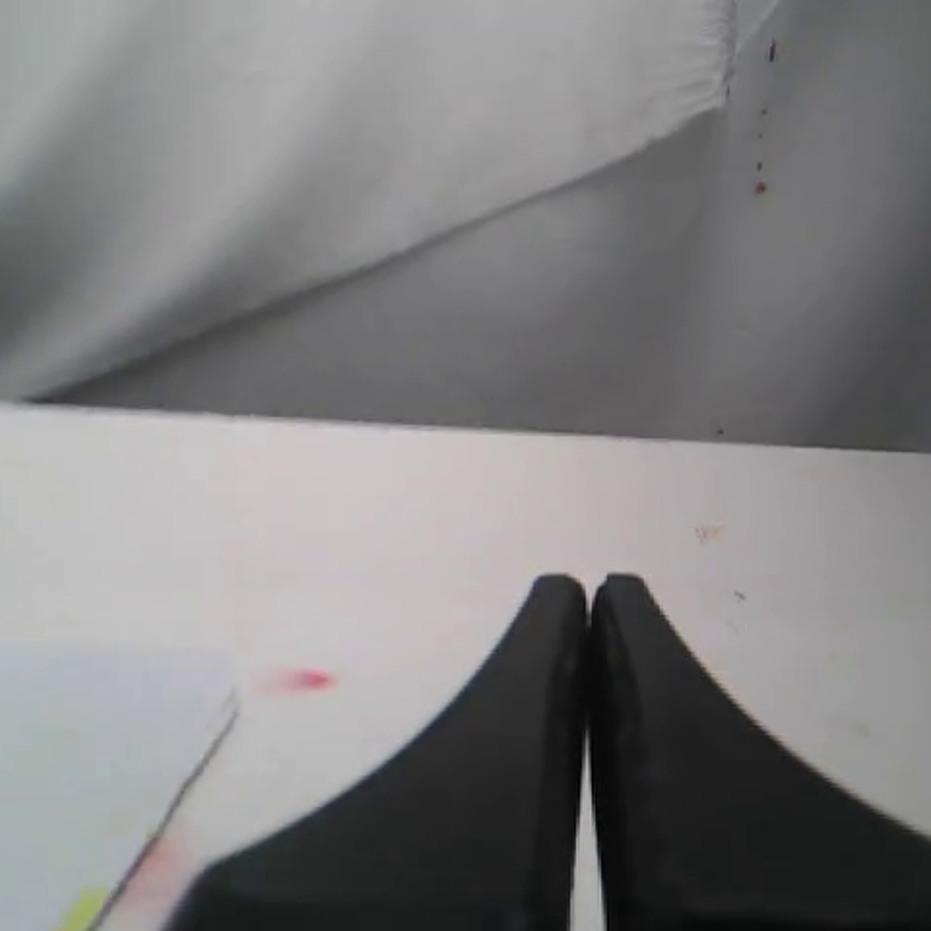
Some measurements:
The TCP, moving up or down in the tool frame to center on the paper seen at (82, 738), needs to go 19cm down.
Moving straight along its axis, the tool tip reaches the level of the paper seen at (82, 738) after 24cm.
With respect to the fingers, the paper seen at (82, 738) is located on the left.
